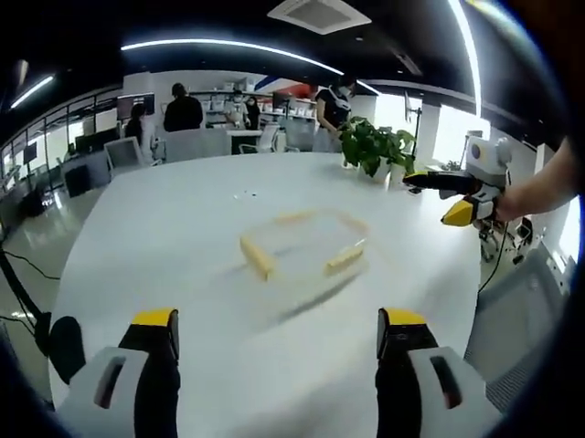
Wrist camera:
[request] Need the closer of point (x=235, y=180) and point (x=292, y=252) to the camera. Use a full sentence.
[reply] Between point (x=292, y=252) and point (x=235, y=180), the nearer to the camera turns out to be point (x=292, y=252).
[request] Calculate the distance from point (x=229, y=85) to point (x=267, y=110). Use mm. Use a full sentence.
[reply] Measured in 3D, the distance from point (x=229, y=85) to point (x=267, y=110) is 1309 mm.
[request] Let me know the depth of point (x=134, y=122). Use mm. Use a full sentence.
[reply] Point (x=134, y=122) sits 1419 mm from the camera.
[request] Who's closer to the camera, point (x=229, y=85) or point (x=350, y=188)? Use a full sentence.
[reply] Measured from the camera, the closer of point (x=229, y=85) and point (x=350, y=188) is point (x=350, y=188).
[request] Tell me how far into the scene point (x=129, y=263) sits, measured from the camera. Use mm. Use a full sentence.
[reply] Looking through the camera, point (x=129, y=263) is about 242 mm away.
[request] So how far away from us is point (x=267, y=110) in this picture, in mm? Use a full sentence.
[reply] Point (x=267, y=110) has a depth from the camera of 3822 mm.
